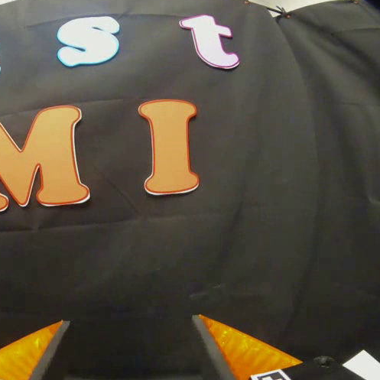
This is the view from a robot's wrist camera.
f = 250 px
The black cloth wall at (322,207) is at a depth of 0.868 metres.
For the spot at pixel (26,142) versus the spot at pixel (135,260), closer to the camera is the spot at pixel (26,142).
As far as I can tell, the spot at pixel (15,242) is 0.638 metres from the camera.
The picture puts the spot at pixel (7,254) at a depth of 0.634 metres.
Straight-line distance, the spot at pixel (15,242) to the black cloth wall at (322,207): 1.094 metres.
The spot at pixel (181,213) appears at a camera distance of 0.783 metres.
